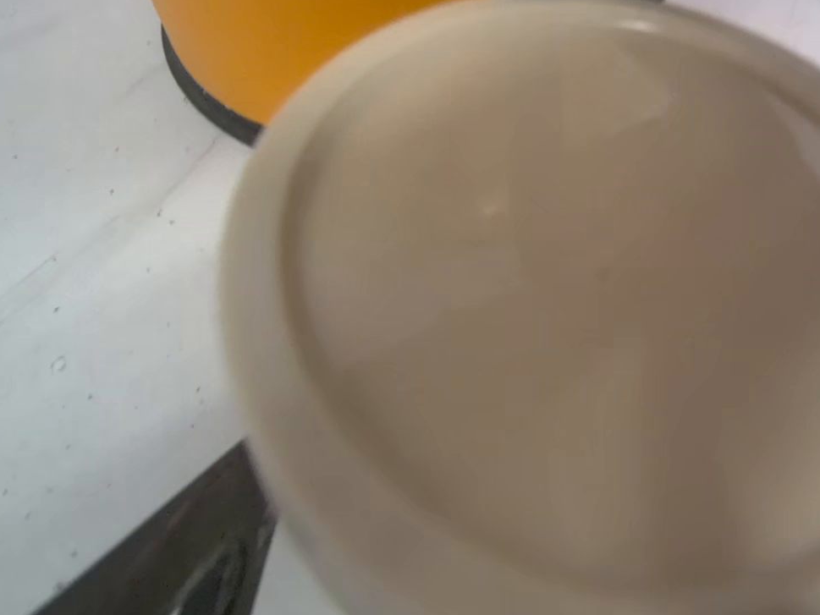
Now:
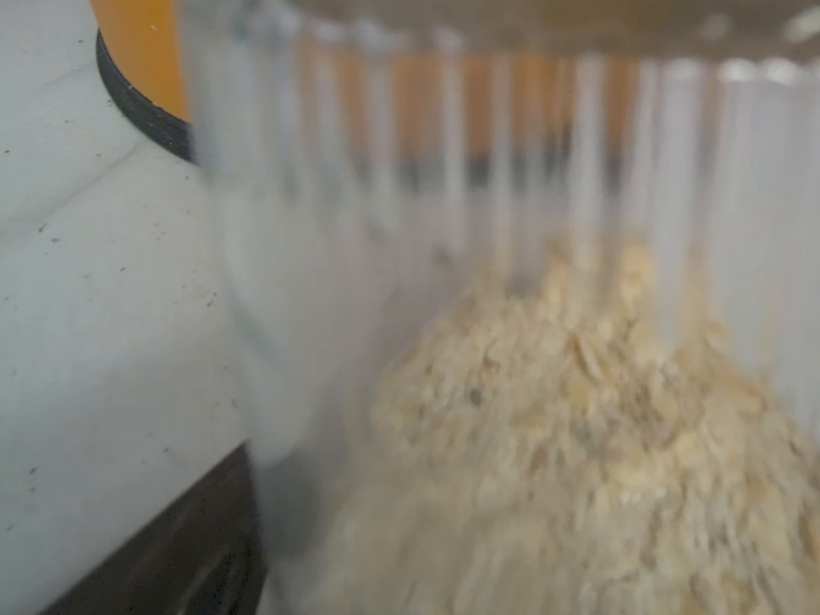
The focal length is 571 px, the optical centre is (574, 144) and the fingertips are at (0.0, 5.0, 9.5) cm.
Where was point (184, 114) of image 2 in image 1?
[251, 114]
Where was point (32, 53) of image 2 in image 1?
[112, 57]
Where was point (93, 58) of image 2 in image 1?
[163, 59]
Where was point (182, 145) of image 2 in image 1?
[250, 139]
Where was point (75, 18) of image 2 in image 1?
[140, 18]
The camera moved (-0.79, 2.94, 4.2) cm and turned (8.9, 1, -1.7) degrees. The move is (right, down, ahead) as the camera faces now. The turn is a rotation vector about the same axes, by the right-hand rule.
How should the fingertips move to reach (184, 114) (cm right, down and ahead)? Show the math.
In image 1: (251, 114)
Lens distortion: small
Without the rotation = (251, 114) rotated by (-8.9, -1, 1.7) degrees = (237, 193)
Parallax in y = 193 - 114 = 79 px
Pixels from centre = 193 - 144 = 49 px
Depth = (focal length * move down - pixels from centre * move ahead) / parallax = (571 * 2.94 - 49 * 4.2) / 79 = (1678.74 - 205.8) / 79 = 1472.94 / 79 = 18.6 cm
Right of the camera = (x - centre x) * depth / focal length = (184 - 574) * 18.6 / 571 = -12.7 cm
Down from the camera = (y - centre y) * depth / focal length = (114 - 144) * 18.6 / 571 = -1.0 cm
Offset = (right, down, depth) - fingertips = (-12.7, -1.0, 18.6) - (0.0, 5.0, 9.5) = (-12.7, -6.0, 9.1) cm
If I closed now, would that point be between the fingertips? no
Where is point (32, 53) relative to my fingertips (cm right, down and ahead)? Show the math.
In image 1: (112, 57)
Lens distortion: small
Without the rotation = (112, 57) rotated by (-8.9, -1, 1.7) degrees = (103, 132)
Parallax in y = 132 - 53 = 79 px
Pixels from centre = 132 - 144 = -12 px
Depth = (focal length * move down - pixels from centre * move ahead) / parallax = (571 * 2.94 - (-12) * 4.2) / 79 = (1678.74 - (-50.4)) / 79 = 1729.14 / 79 = 21.9 cm
Right of the camera ~ -20.8 cm
Down from the camera ~ -3.3 cm
Offset = (right, down, depth) - fingertips = (-20.8, -3.3, 21.9) - (0.0, 5.0, 9.5) = (-20.8, -8.3, 12.4) cm
If I closed now, would that point be between the fingertips? no
